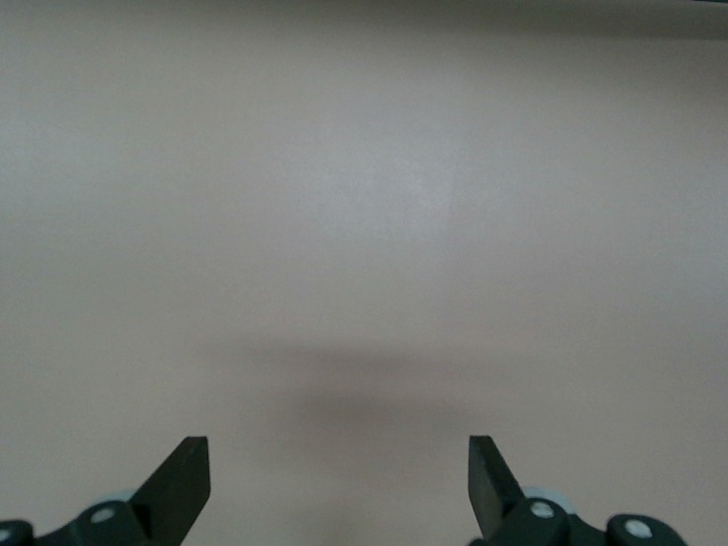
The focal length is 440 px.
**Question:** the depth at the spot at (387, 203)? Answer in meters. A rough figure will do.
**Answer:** 0.60 m.

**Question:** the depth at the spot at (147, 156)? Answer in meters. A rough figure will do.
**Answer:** 0.62 m.

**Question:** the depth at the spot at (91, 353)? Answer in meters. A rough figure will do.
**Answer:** 0.64 m.

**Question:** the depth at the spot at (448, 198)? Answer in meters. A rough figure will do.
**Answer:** 0.60 m.

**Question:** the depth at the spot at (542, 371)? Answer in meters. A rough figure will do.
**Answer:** 0.60 m.

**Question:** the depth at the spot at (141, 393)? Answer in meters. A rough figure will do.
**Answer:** 0.64 m.

